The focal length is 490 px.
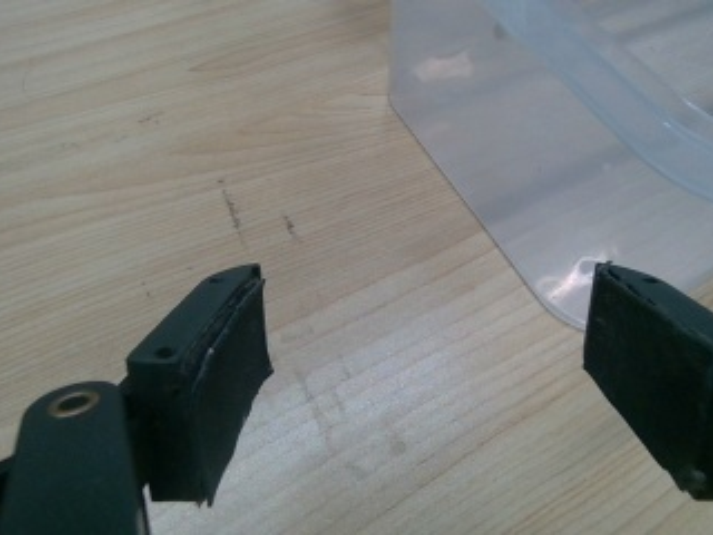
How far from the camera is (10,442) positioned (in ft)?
0.56

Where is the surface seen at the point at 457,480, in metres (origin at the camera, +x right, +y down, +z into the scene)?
(0.035, 0.072, 0.162)

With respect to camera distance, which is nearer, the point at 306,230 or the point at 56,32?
the point at 306,230

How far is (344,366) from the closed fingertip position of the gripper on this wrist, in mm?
77

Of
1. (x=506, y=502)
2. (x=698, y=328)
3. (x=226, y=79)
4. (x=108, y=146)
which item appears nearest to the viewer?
(x=698, y=328)

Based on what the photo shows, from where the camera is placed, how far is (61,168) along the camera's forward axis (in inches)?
9.05

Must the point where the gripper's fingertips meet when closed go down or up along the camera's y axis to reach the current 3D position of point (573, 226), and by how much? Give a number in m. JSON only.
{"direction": "up", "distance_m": 0.025}

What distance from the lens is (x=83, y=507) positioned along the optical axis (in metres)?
0.05

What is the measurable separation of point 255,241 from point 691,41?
281 millimetres

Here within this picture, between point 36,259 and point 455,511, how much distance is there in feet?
0.63

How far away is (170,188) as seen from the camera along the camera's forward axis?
22.4cm

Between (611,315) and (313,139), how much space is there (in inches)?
7.08

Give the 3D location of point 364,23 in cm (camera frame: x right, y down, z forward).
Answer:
(0.5, -14.4, 28.5)

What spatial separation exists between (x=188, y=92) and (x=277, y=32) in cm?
6.6

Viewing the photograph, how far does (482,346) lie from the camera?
0.609ft

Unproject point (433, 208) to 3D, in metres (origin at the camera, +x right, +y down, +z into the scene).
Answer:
(0.035, -0.027, 0.218)

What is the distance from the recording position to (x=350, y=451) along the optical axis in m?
0.17

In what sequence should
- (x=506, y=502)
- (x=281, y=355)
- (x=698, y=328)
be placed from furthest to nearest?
(x=281, y=355), (x=506, y=502), (x=698, y=328)

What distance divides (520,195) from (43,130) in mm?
228

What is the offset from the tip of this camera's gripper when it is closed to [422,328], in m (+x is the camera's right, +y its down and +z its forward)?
(0.012, 0.017, 0.076)

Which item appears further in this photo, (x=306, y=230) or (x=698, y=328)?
(x=306, y=230)

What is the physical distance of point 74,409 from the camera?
66mm

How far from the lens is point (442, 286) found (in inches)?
7.82

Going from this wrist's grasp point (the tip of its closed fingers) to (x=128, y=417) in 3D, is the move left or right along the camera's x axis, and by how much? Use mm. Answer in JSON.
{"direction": "left", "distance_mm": 45}

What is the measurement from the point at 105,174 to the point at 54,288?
6.0 cm

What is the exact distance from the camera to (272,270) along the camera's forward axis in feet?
0.67

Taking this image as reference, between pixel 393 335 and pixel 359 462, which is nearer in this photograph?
pixel 359 462
